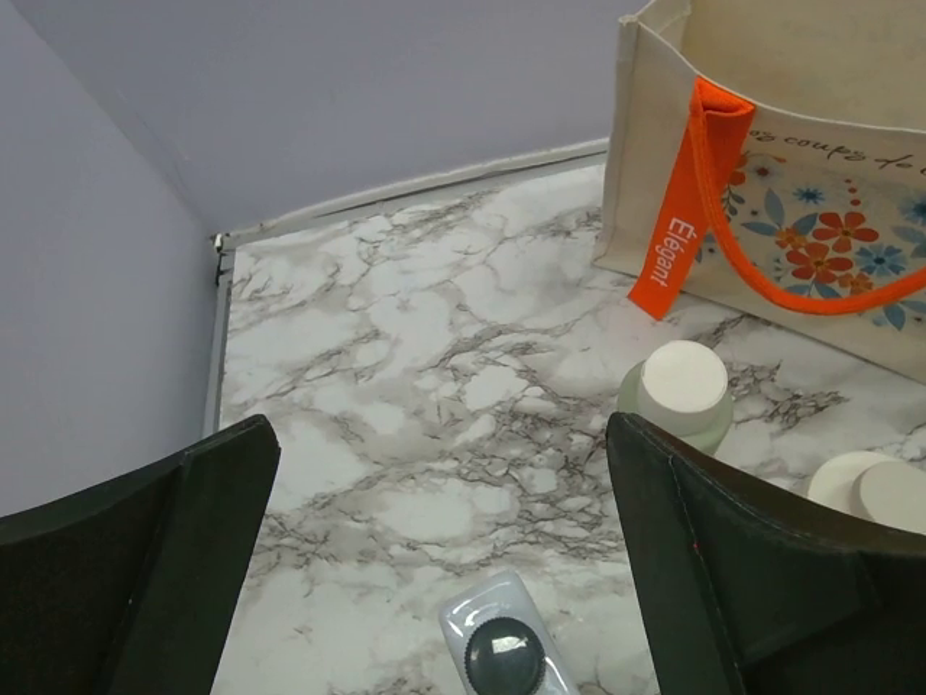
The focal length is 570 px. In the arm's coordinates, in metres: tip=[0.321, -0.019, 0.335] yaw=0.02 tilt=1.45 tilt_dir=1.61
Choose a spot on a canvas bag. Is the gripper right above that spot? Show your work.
Canvas bag: at (767, 173)
Where the gripper would land: (504, 566)
Error right in the image ≈ 0.201 m
Error up in the image ≈ 0.260 m
Image right, in the arm's axes = (cos(yaw), sin(yaw)) = (cos(0.02), sin(0.02)) = (1.000, 0.020)
Image up, in the arm's axes = (-sin(yaw), cos(yaw)) = (-0.020, 1.000)
Move = error right × image right + error up × image up = 0.201 × (1.000, 0.020) + 0.260 × (-0.020, 1.000) = (0.196, 0.264) m
Target = tip + move = (0.321, -0.019) + (0.196, 0.264) = (0.517, 0.245) m
Length of the move = √(0.196² + 0.264²) = 0.329 m
Lined up (within 0.02 m)? 0.329 ≥ 0.02, so no
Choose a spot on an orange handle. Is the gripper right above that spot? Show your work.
Orange handle: at (709, 107)
Where the gripper would land: (504, 566)
Error right in the image ≈ 0.141 m
Error up in the image ≈ 0.236 m
Image right, in the arm's axes = (cos(yaw), sin(yaw)) = (cos(0.02), sin(0.02)) = (1.000, 0.020)
Image up, in the arm's axes = (-sin(yaw), cos(yaw)) = (-0.020, 1.000)
Move = error right × image right + error up × image up = 0.141 × (1.000, 0.020) + 0.236 × (-0.020, 1.000) = (0.136, 0.239) m
Target = tip + move = (0.321, -0.019) + (0.136, 0.239) = (0.457, 0.220) m
Length of the move = √(0.136² + 0.239²) = 0.275 m
Lined up (within 0.02 m)? 0.275 ≥ 0.02, so no
